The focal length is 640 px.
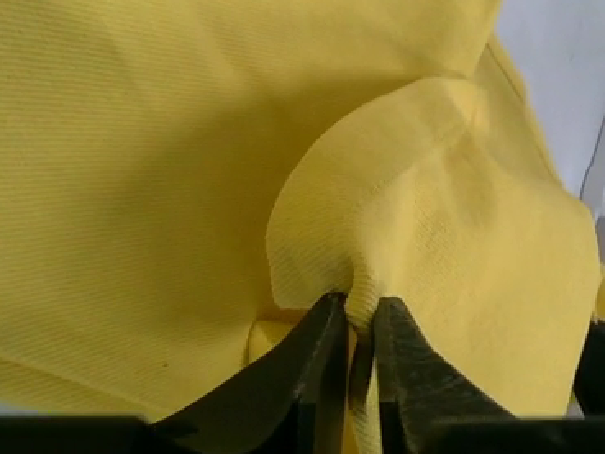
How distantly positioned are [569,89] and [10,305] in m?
0.532

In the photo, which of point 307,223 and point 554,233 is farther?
point 554,233

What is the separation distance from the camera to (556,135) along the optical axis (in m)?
0.549

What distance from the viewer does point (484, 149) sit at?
0.733ft

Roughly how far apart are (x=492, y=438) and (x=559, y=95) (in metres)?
0.558

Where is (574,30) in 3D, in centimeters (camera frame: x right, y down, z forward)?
(23.5, -17.1, 53.2)

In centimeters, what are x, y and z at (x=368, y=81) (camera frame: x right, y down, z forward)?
(2.4, -5.4, 23.6)

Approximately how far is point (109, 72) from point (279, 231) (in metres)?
0.053

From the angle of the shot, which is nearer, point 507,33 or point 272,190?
point 272,190

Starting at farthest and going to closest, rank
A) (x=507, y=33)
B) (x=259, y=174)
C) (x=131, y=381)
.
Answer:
1. (x=507, y=33)
2. (x=259, y=174)
3. (x=131, y=381)

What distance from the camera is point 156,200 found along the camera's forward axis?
0.174m

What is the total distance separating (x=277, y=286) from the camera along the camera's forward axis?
0.160 m

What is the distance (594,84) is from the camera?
646 mm

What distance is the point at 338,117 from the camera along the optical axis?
229 millimetres

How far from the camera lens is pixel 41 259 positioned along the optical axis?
14.9cm

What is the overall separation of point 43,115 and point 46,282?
0.037 m

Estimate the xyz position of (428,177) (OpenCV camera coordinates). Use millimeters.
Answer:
(37, -15, 187)

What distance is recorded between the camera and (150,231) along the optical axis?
17.4cm

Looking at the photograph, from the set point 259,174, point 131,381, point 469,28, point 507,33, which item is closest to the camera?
point 131,381

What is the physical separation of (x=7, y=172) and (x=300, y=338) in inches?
2.80

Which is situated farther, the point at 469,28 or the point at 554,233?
the point at 469,28

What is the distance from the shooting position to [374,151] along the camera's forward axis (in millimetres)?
179
